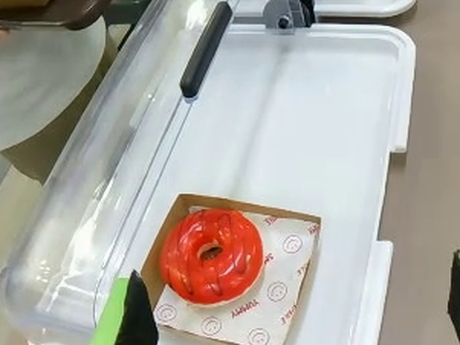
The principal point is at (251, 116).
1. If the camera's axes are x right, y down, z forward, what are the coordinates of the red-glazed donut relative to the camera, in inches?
(-1.3, 4.7, 18.9)
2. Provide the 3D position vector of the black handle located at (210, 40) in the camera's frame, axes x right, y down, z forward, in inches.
(-1.1, -2.2, 15.9)
